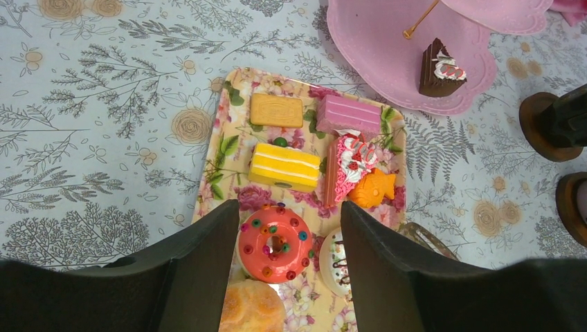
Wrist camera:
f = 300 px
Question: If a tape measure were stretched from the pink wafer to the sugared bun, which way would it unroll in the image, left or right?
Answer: Left.

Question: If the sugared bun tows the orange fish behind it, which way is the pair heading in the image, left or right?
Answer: Left.

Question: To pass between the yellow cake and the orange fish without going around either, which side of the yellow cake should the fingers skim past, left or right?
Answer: Right.

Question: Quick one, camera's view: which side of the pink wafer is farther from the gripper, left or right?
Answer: Right.

